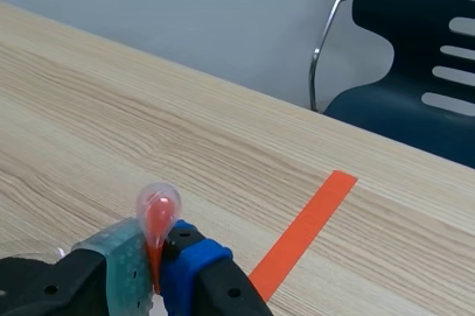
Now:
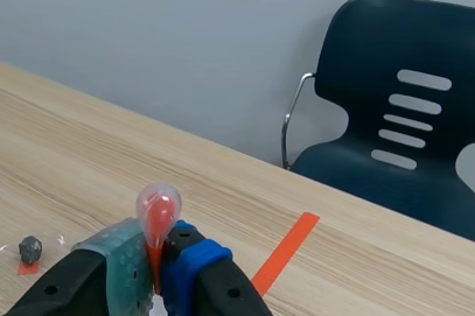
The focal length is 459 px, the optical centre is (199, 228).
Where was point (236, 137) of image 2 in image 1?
[255, 81]
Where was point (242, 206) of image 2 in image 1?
[242, 164]
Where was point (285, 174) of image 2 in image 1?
[311, 119]
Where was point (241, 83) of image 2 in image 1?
[260, 12]
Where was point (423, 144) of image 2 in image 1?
out of view
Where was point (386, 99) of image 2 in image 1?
[446, 25]
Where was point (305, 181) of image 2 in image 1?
[337, 128]
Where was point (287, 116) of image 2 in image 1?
[316, 51]
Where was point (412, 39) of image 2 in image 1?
out of view
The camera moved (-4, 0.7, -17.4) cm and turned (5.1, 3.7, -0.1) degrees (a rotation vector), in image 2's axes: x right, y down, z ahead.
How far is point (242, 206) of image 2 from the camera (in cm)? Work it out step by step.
Same point in image 1: (242, 164)
Lens distortion: small
Corrected for the turn = (242, 164) rotated by (-5.1, -3.7, 0.1) degrees = (212, 205)
Shift in x = 212 - 242 = -30 px
Pixels from centre = 212 - 199 = 13 px
Depth = (focal length * move right - pixels from centre * move ahead) / shift = (459 * (-4) - 13 * (-17.4)) / (-30) = (-1836 - (-226.2)) / (-30) = -1609.8 / (-30) = 53.7 cm
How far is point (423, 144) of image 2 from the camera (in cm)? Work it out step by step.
Same point in image 1: out of view, so can't triangulate
Estimated depth ~ 105.7 cm
